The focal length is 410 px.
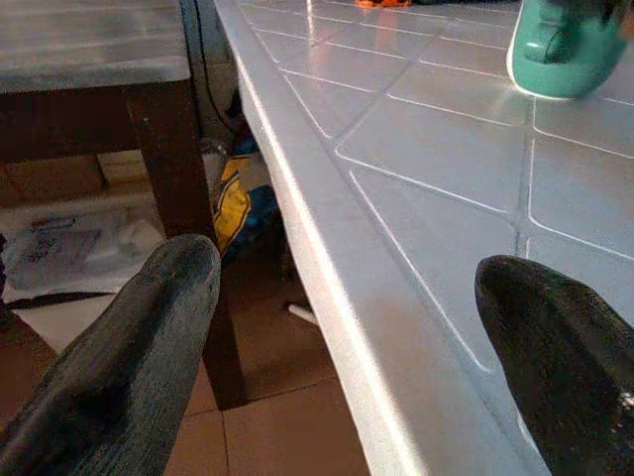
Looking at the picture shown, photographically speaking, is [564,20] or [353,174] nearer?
[353,174]

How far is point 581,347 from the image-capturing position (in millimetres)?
64

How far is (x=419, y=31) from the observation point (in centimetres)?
46.6

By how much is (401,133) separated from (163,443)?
21.9 cm

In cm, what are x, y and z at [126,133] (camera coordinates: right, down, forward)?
(-18.9, -10.0, 38.7)

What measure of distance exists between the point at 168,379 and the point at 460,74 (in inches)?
13.87

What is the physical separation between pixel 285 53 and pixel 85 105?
0.622ft

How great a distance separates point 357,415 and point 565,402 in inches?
3.17

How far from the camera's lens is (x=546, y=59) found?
0.899 feet

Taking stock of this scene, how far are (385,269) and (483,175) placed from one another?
0.315 feet

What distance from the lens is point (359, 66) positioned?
35.2cm

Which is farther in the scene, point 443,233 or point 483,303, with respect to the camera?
point 443,233

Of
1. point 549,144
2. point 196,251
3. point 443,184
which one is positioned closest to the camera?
point 196,251

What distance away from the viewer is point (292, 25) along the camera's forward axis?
474 mm

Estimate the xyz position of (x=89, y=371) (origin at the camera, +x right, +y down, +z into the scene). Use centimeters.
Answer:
(-3.4, 2.0, 5.8)

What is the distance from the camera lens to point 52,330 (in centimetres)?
82.0

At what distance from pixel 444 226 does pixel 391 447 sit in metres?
0.097

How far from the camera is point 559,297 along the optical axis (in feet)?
0.243

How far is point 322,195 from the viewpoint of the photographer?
0.192 meters

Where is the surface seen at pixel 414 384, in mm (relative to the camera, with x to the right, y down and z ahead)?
(28, 43, 115)

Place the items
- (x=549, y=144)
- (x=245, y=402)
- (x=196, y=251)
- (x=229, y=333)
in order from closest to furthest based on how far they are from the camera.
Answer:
(x=196, y=251) → (x=549, y=144) → (x=229, y=333) → (x=245, y=402)

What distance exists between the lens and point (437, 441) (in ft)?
0.334
